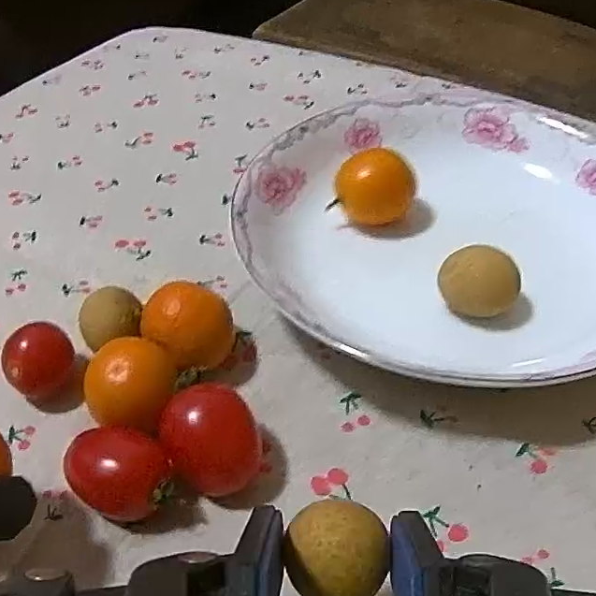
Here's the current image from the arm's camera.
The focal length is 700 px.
On a mirror-reversed display of this view, which side of the tan fruit @ (x=333, y=543) would the orange @ (x=187, y=319) show up on, left or right? Answer in JSON.
Answer: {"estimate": "right"}
With focus locked on the tan fruit @ (x=333, y=543), does the orange @ (x=187, y=319) sit behind the focus or in front of the focus? Answer in JSON.
Answer: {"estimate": "behind the focus"}
Which side should I shove the white floral plate @ (x=593, y=235) from, right or left, so it slides out of the frame across the closer side edge? Answer in JSON.
Answer: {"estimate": "left"}
If the image were flipped left-to-right, on which side of the tan fruit @ (x=333, y=543) would the orange @ (x=187, y=319) be, left or right? Answer in JSON.
Answer: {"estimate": "right"}
